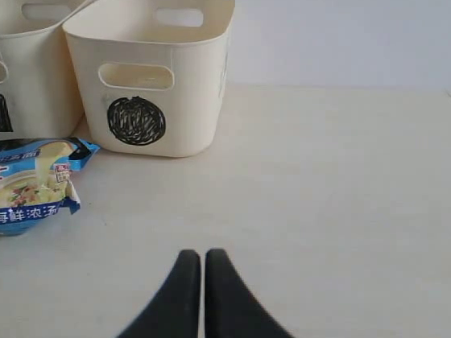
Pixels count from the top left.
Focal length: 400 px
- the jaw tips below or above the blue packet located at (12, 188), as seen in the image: Below.
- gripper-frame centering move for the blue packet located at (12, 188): Left: 16.7 cm, down: 6.4 cm.
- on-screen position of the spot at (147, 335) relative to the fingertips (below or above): Below.
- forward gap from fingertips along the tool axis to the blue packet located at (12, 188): 22.1 cm.
